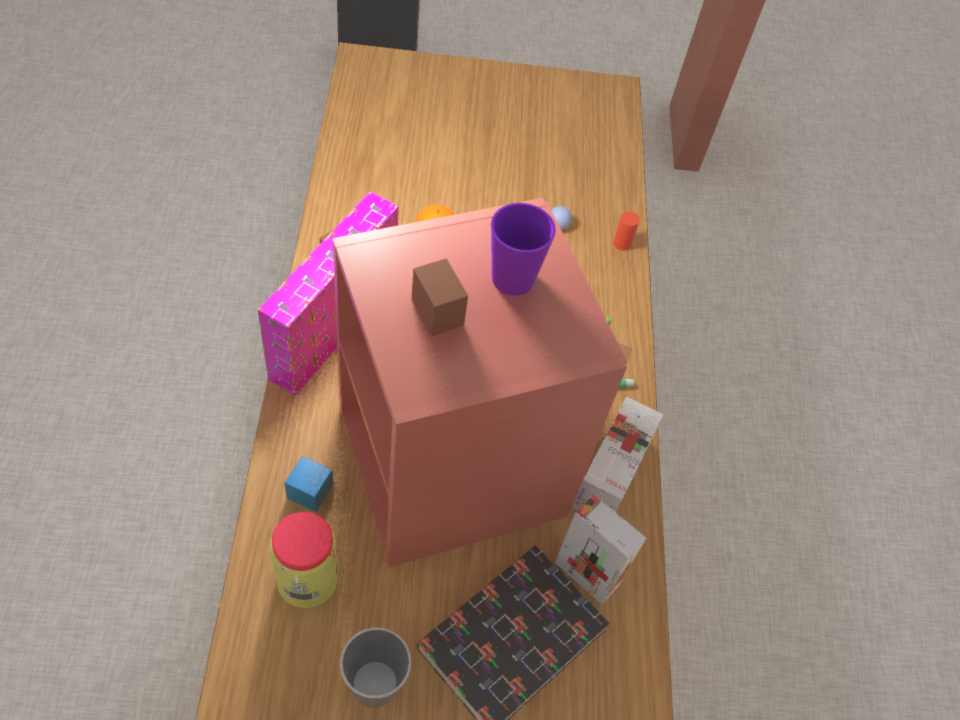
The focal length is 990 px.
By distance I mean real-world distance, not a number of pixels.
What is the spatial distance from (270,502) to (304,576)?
0.692 ft

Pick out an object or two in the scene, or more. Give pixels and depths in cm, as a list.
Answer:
- box (311, 303): 142.9 cm

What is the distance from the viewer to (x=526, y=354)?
3.742ft

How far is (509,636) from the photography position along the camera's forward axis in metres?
1.34

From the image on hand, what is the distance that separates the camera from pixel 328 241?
1490 mm

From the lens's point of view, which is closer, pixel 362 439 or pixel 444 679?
pixel 444 679

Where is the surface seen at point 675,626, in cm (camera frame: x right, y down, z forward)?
(41.5, 56.6, 210.3)

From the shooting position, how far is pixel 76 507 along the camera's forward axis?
2122 mm

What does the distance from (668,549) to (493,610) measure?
939 mm

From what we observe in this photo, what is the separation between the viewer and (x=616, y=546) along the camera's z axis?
127.2cm

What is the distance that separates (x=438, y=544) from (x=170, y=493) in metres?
0.98

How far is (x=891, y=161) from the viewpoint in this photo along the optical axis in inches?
117.55

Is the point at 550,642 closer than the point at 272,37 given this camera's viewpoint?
Yes

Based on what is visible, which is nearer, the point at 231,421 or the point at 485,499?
the point at 485,499

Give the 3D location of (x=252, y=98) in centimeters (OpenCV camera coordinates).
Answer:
(-66.0, -75.9, 287.2)

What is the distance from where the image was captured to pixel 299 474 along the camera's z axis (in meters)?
1.42

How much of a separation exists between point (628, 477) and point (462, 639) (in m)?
0.33

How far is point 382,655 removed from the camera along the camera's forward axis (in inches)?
51.57
